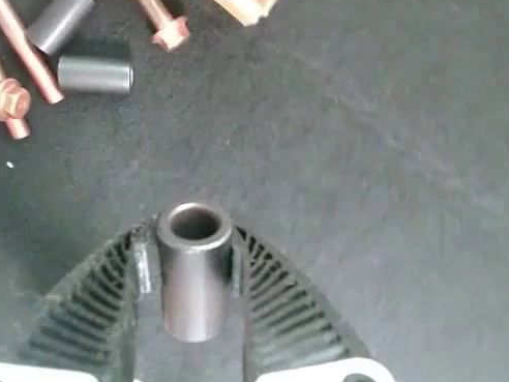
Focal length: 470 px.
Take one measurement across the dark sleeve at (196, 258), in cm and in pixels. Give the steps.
True size ~ 4.2 cm
Endpoints: (192, 201), (204, 341)
Size in the image = sqrt((204 - 192)**2 + (341 - 201)**2) = 141 px
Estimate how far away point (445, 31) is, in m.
0.242
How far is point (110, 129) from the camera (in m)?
0.246
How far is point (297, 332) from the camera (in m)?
0.091
